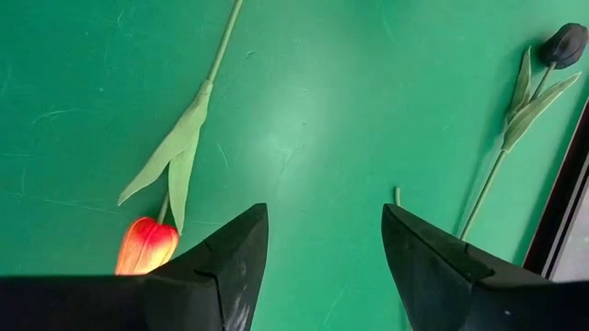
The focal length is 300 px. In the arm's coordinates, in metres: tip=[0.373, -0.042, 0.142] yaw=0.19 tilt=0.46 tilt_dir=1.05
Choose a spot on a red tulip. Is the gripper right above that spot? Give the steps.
Red tulip: at (150, 240)
Spot straight below the gripper: (258, 186)
Gap right in the image ≈ -0.076 m
Gap up in the image ≈ -0.032 m
Image right, in the arm's axes = (cos(yaw), sin(yaw)) = (cos(0.19), sin(0.19)) = (0.982, 0.189)
Image up, in the arm's axes = (-sin(yaw), cos(yaw)) = (-0.189, 0.982)
Move = gap right * image right + gap up * image up = -0.076 * (0.982, 0.189) + (-0.032) * (-0.189, 0.982) = (-0.069, -0.046) m
Goal = tip + move = (0.373, -0.042) + (-0.069, -0.046) = (0.304, -0.088) m
Distance to move = sqrt((-0.069)^2 + (-0.046)^2) = 0.083 m
Lined up (within 0.02 m)? 0.083 >= 0.02, so no
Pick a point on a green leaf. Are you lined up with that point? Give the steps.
Green leaf: at (520, 99)
Spot straight below the gripper: (258, 186)
Gap right in the image ≈ 0.271 m
Gap up in the image ≈ 0.087 m
Image right, in the arm's axes = (cos(yaw), sin(yaw)) = (cos(0.19), sin(0.19)) = (0.982, 0.189)
Image up, in the arm's axes = (-sin(yaw), cos(yaw)) = (-0.189, 0.982)
Move = gap right * image right + gap up * image up = 0.271 * (0.982, 0.189) + 0.087 * (-0.189, 0.982) = (0.250, 0.137) m
Goal = tip + move = (0.373, -0.042) + (0.250, 0.137) = (0.623, 0.095) m
Distance to move = sqrt(0.250^2 + 0.137^2) = 0.285 m
Lined up (within 0.02 m)? 0.285 >= 0.02, so no
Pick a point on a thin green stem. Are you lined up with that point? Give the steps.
Thin green stem: at (503, 153)
Spot straight below the gripper: (258, 186)
Gap right in the image ≈ 0.250 m
Gap up in the image ≈ 0.031 m
Image right, in the arm's axes = (cos(yaw), sin(yaw)) = (cos(0.19), sin(0.19)) = (0.982, 0.189)
Image up, in the arm's axes = (-sin(yaw), cos(yaw)) = (-0.189, 0.982)
Move = gap right * image right + gap up * image up = 0.250 * (0.982, 0.189) + 0.031 * (-0.189, 0.982) = (0.240, 0.078) m
Goal = tip + move = (0.373, -0.042) + (0.240, 0.078) = (0.613, 0.036) m
Distance to move = sqrt(0.240^2 + 0.078^2) = 0.252 m
Lined up (within 0.02 m)? 0.252 >= 0.02, so no
